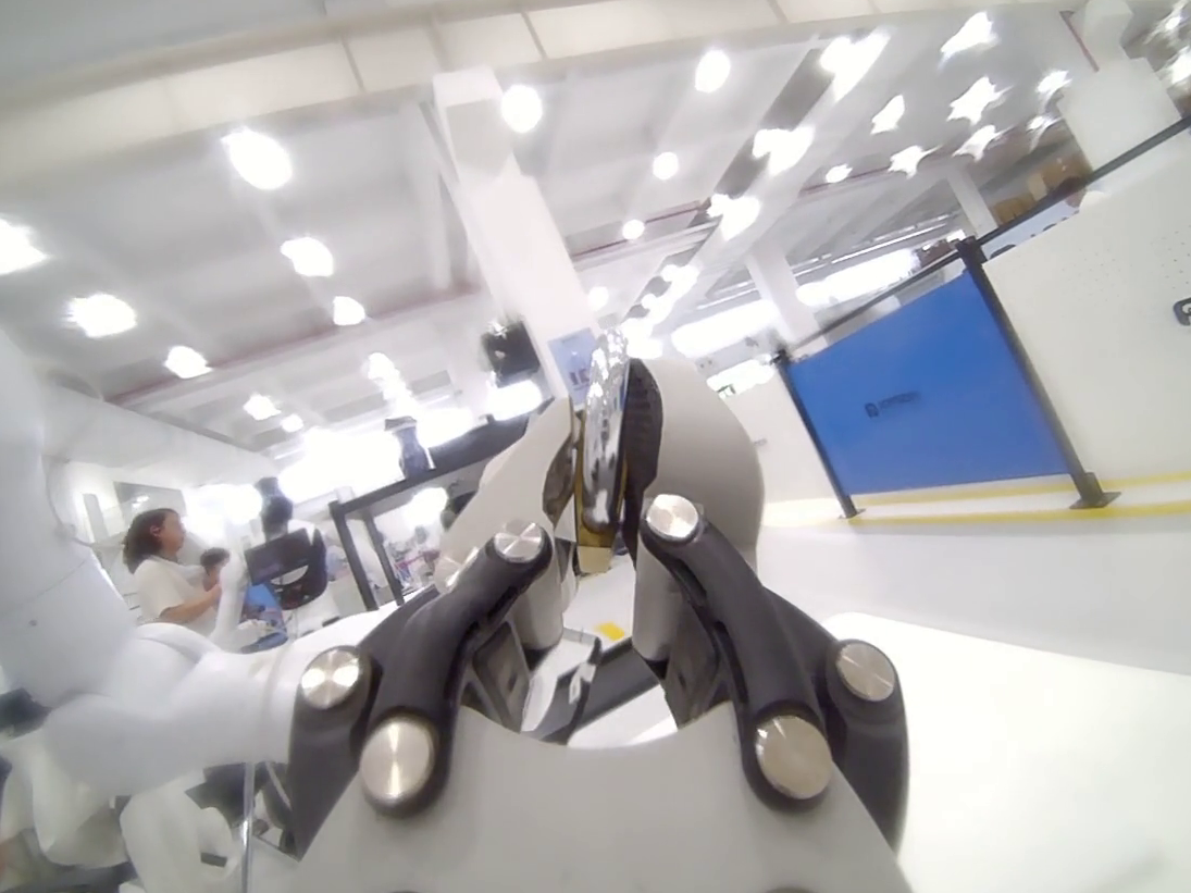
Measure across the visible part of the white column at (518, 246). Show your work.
True size ≈ 168.0 cm
Edges: (447, 74), (557, 340)
Apparent size = √((557 - 447)² + (340 - 74)²) = 288 px
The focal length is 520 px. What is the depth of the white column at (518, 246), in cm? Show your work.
Distance from the camera = focal length · true size / apparent size = 520 · 168.0 / 288 = 303.3 cm
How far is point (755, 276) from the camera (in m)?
6.574
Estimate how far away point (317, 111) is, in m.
2.946
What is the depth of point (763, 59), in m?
4.257
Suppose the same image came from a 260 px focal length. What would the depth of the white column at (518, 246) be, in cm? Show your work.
Distance from the camera = focal length · true size / apparent size = 260 · 168.0 / 288 = 151.7 cm
